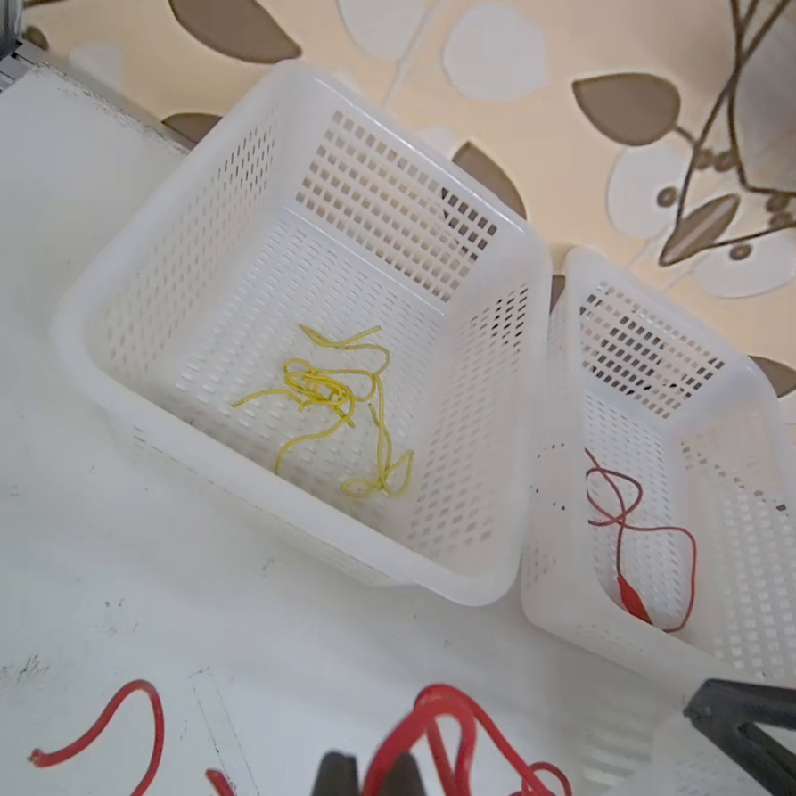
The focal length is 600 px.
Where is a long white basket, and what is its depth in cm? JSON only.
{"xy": [308, 224], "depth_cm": 53.3}
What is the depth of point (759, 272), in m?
0.541
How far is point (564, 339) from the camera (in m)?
0.471
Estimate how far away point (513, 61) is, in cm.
45.5
